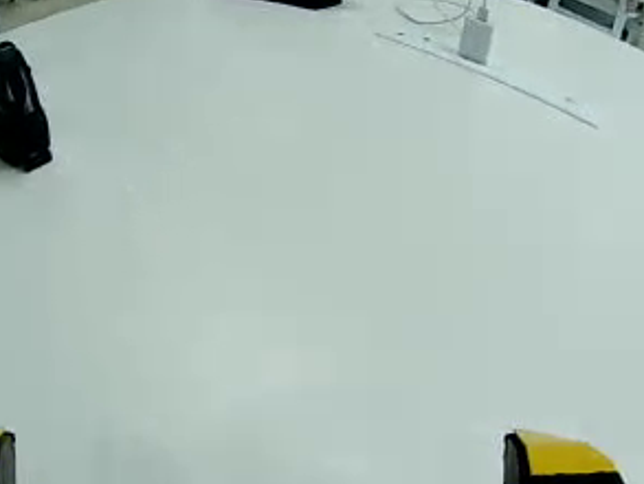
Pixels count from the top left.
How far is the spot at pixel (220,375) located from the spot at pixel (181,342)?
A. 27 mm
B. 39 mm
A.
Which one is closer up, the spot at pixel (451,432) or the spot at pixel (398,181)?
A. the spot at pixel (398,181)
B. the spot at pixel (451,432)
B.
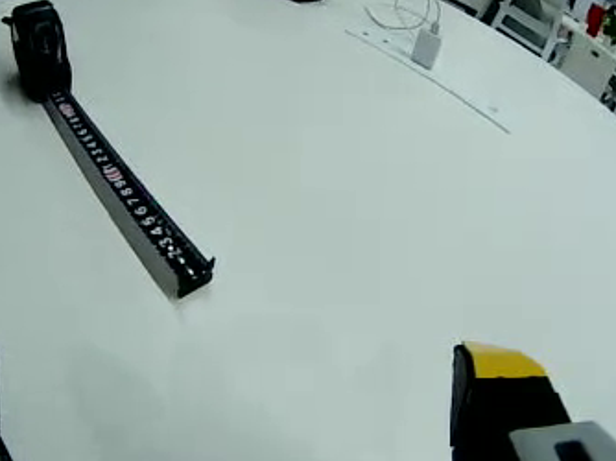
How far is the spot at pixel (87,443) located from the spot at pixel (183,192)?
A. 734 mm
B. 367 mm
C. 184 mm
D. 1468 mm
C.
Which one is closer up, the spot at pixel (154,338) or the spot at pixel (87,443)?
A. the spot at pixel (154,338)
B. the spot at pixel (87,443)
B.
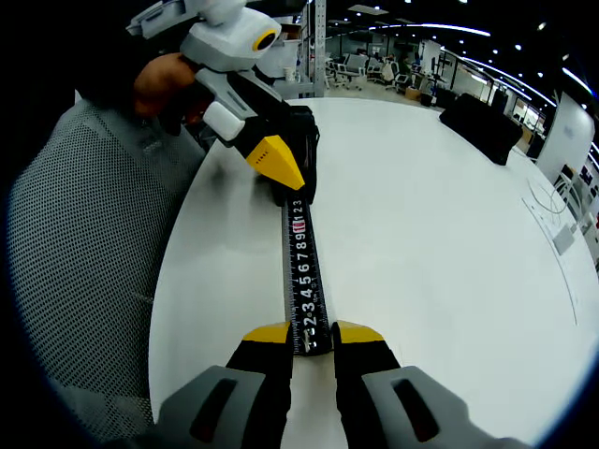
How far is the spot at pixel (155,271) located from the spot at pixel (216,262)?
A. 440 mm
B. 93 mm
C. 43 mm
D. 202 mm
B.
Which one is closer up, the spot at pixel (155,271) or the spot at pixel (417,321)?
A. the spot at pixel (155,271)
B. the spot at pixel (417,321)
B.
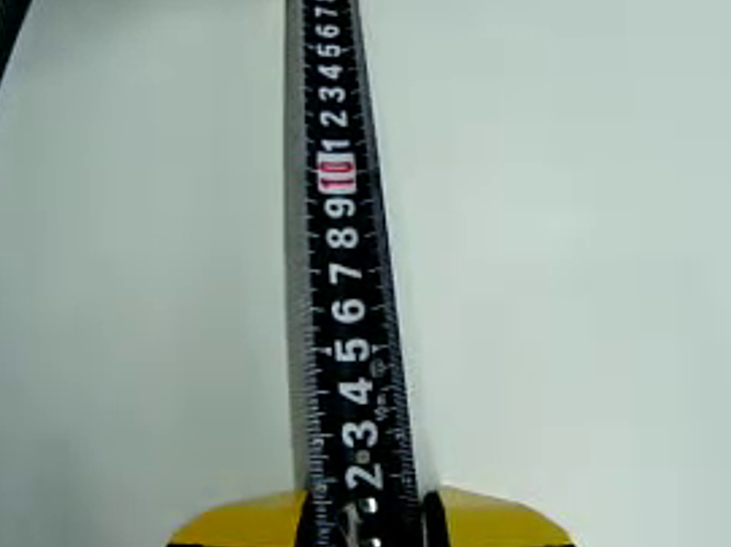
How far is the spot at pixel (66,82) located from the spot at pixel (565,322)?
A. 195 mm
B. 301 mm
A.
